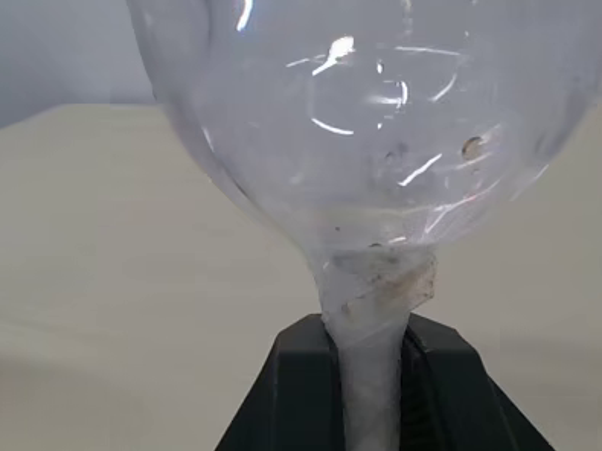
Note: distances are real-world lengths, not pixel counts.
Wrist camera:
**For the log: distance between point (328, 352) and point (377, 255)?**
0.014 metres.

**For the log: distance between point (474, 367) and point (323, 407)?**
0.021 metres.

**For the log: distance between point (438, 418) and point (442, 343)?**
0.014 metres.

